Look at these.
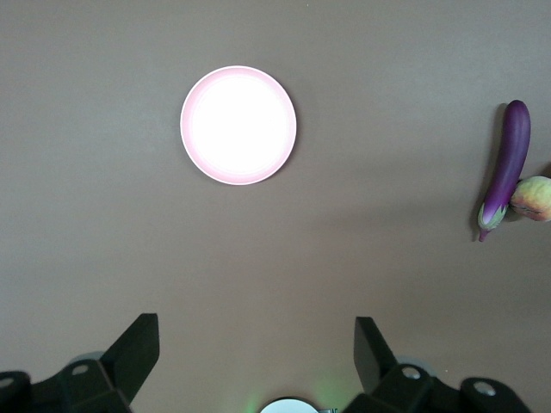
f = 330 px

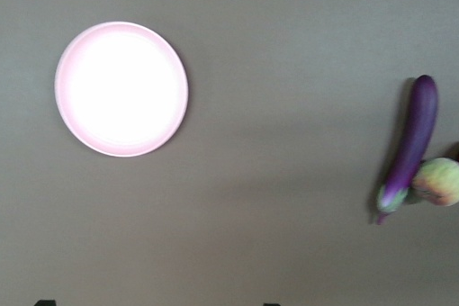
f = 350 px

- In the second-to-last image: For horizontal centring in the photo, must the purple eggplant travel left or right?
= left
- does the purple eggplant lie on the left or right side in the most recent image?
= right
